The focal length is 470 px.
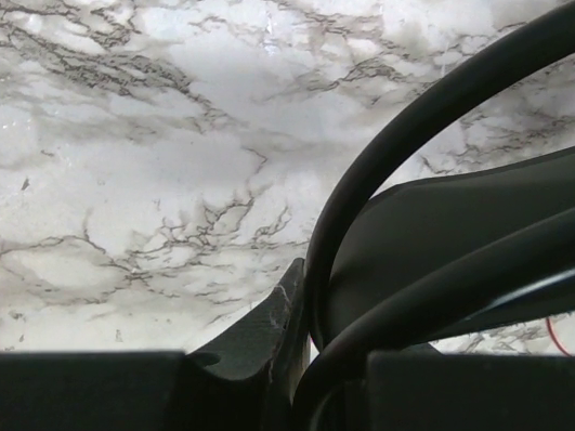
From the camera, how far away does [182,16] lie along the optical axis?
10.19 inches

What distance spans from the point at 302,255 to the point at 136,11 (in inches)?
6.94

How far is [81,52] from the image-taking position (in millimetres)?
251

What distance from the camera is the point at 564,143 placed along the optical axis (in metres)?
0.377

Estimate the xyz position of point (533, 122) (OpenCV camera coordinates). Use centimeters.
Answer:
(20.1, -7.6, 35.8)

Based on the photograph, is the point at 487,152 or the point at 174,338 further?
the point at 487,152

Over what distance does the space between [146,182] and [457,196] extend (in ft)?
0.725

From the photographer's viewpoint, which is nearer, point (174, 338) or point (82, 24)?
point (82, 24)

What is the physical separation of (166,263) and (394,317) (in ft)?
0.804

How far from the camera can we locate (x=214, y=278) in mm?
312

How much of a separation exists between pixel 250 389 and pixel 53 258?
0.864ft

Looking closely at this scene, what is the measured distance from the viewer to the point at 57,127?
25.8cm

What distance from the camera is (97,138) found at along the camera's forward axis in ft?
0.871

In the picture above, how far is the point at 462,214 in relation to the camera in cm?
8.8

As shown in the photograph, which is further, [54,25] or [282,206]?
[282,206]

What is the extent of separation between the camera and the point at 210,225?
11.83 inches

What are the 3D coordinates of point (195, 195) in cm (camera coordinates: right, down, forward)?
(-5.4, -1.2, 29.2)
